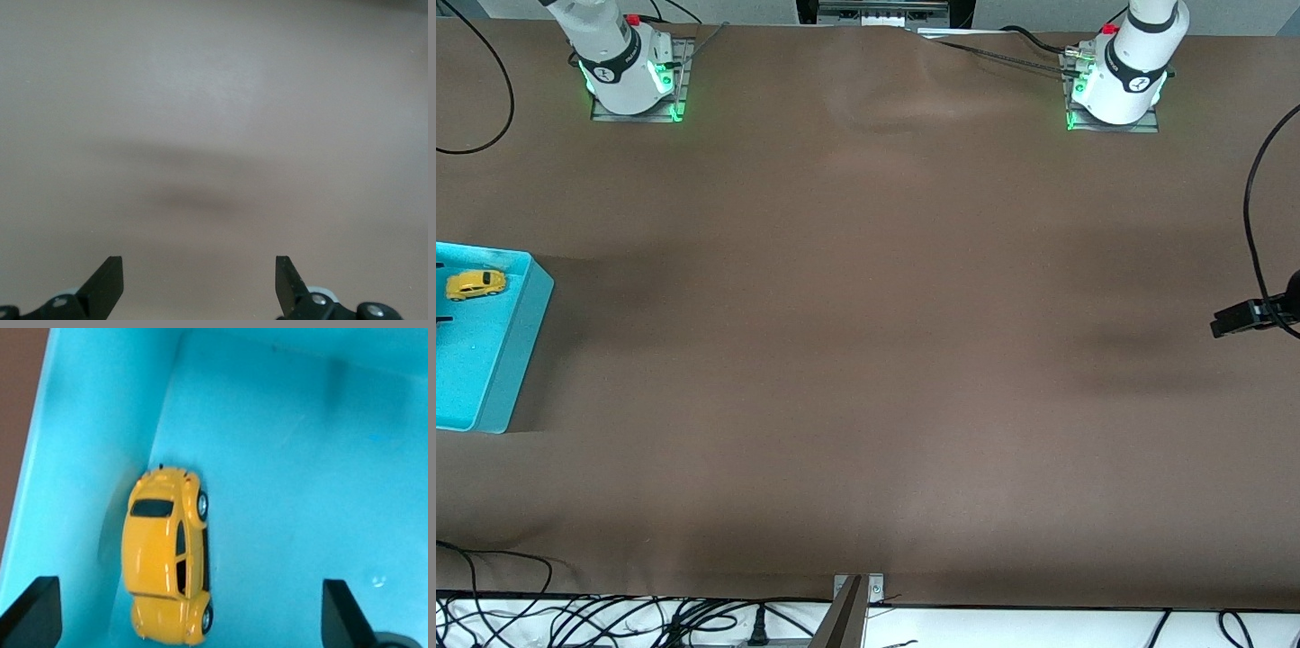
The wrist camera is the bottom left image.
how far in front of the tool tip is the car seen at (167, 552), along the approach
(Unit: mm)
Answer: 84
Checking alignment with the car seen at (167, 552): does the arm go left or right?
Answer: left
